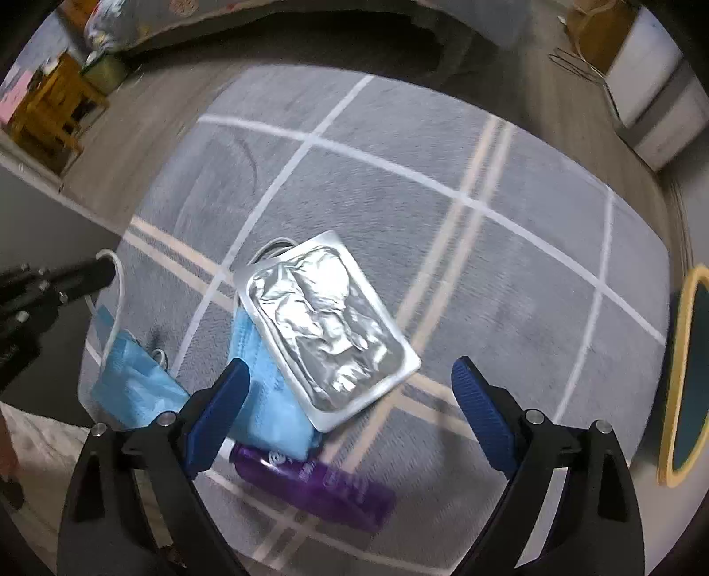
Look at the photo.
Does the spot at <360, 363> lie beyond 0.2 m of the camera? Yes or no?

no

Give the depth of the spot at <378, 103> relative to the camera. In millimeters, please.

roughly 185 mm

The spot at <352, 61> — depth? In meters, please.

roughly 0.504 m

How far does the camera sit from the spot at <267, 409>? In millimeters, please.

roughly 121 mm

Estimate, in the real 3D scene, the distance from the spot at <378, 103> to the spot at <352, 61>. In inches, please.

roughly 20.8 in

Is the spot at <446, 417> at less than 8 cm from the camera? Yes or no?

no

